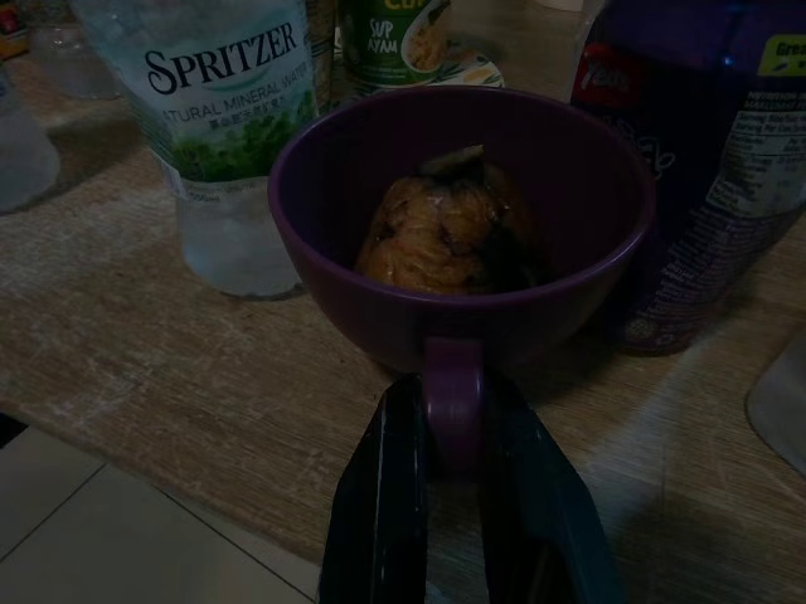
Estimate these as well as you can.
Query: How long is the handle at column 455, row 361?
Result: 2.7 centimeters.
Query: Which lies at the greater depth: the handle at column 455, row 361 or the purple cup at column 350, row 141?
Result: The purple cup.
